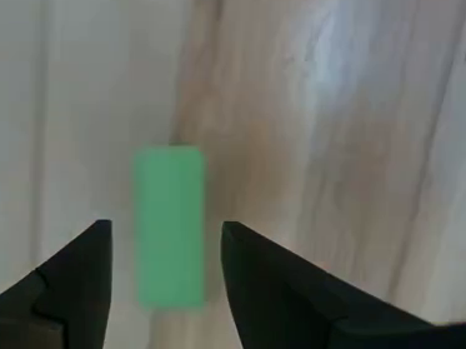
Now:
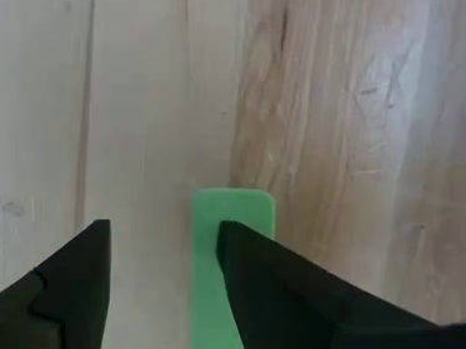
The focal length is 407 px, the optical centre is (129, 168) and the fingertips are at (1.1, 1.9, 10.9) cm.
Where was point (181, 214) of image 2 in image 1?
[129, 168]
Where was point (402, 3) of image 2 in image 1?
out of view
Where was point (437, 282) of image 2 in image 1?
[339, 225]
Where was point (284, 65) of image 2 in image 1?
[219, 37]
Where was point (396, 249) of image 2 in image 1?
[307, 199]
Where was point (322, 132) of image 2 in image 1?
[249, 98]
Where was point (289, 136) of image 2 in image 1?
[222, 100]
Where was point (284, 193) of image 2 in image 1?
[217, 149]
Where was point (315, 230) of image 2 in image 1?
[242, 183]
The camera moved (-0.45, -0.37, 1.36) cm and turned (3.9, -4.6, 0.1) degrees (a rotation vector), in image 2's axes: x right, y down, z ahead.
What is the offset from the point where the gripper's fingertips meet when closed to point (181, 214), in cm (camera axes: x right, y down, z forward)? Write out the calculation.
Same point in image 1: (129, 168)
Lens distortion: small
Without the rotation = (129, 168) rotated by (-3.9, 4.6, -0.1) degrees = (162, 196)
Parallax in x = 162 - 181 = -19 px
Pixels from centre = 162 - 129 = 33 px
Depth = (focal length * move right - pixels from centre * move ahead) / parallax = (407 * (-0.45) - 33 * 1.36) / (-19) = (-183.15 - 44.88) / (-19) = -228.03 / (-19) = 12.0 cm
Right of the camera = (x - centre x) * depth / focal length = (181 - 129) * 12.0 / 407 = 1.5 cm
Down from the camera = (y - centre y) * depth / focal length = (214 - 168) * 12.0 / 407 = 1.4 cm
From the fingertips = (right, down, depth) - fingertips = (1.5, 1.4, 12.0) - (1.1, 1.9, 10.9) = (0.4, -0.5, 1.1) cm
Between the fingers? maybe
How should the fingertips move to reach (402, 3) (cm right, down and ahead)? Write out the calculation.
Same point in image 1: out of view, so can't triangulate
Estimated depth ≈ 9.3 cm
Right of the camera = (x - centre x) * depth / focal length = (402 - 129) * 9.3 / 407 = 6.2 cm
Down from the camera = (y - centre y) * depth / focal length = (3 - 168) * 9.3 / 407 = -3.8 cm
From the fingertips = (right, down, depth) - fingertips = (6.2, -3.8, 9.3) - (1.1, 1.9, 10.9) = (5.1, -5.7, -1.6) cm
Between the fingers? no
